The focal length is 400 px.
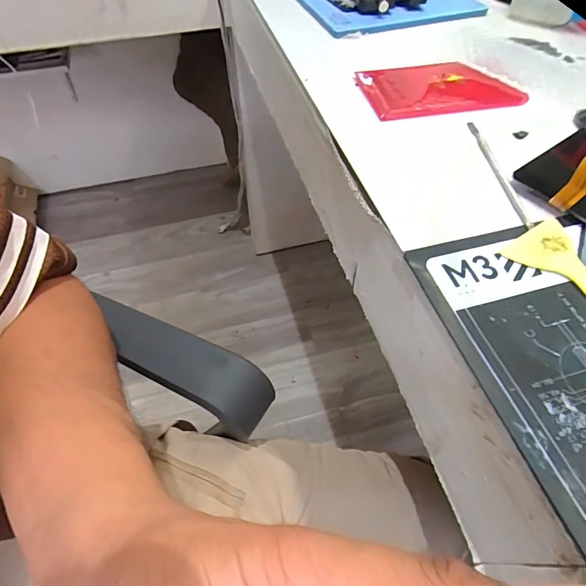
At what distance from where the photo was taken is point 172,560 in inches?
3.92

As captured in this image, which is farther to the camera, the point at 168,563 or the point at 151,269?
the point at 151,269

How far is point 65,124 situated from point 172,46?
49.1 centimetres

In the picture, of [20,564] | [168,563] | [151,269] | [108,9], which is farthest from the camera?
[151,269]

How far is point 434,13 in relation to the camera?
489 mm

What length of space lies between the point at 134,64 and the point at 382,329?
105.2 cm

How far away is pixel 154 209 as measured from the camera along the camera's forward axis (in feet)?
4.72

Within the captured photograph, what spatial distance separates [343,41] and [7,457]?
1.682 feet

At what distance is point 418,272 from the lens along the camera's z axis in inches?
10.44

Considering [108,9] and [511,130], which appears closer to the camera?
[511,130]

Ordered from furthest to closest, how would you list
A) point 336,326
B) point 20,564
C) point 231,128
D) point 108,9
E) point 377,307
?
point 336,326
point 231,128
point 108,9
point 377,307
point 20,564

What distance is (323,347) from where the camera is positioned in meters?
1.12

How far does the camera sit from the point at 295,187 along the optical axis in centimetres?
105.8

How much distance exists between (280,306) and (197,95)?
637mm

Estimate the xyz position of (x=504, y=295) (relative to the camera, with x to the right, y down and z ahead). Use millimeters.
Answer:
(136, 2, 255)

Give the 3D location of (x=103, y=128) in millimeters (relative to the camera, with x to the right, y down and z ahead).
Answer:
(-602, -520, 1255)

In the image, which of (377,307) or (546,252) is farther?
(377,307)

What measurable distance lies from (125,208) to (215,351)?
1223 mm

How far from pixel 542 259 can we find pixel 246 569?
0.27m

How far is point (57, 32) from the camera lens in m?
0.66

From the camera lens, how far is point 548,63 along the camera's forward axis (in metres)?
0.45

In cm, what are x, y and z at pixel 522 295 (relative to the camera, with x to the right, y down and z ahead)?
(14.8, 0.2, 25.5)

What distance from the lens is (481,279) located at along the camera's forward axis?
26.1 centimetres
